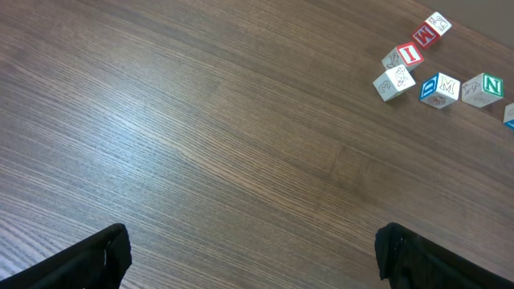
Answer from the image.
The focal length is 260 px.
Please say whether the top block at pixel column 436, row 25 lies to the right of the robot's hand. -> Yep
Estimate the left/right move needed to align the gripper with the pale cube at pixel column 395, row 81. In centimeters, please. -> Right by 16.6 centimeters
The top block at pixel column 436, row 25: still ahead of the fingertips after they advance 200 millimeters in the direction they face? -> Yep
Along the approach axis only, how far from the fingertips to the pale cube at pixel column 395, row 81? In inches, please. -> 9.6 inches
